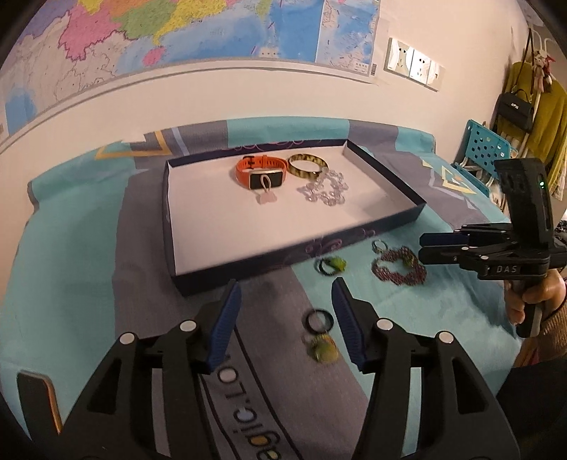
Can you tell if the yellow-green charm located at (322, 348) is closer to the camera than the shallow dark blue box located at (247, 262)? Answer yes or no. Yes.
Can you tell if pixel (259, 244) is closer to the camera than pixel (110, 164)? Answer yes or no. Yes.
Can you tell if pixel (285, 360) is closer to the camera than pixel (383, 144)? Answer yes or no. Yes.
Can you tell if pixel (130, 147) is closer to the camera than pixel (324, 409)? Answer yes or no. No.
